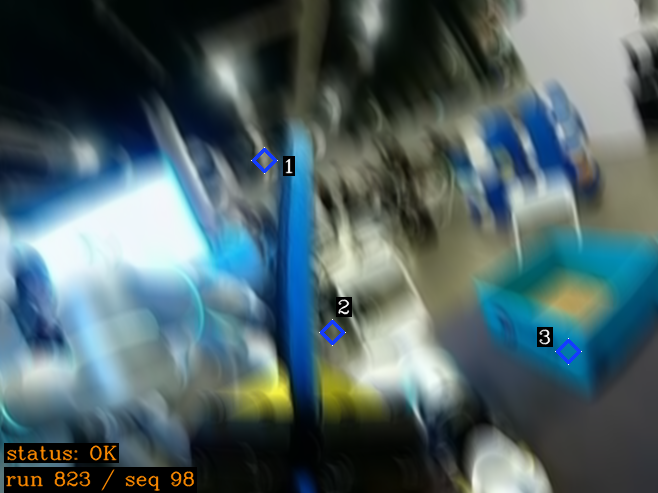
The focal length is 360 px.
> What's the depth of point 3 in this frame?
0.52 metres.
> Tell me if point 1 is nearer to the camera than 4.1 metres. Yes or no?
No.
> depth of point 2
3.57 metres.
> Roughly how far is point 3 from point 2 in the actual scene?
3.15 metres.
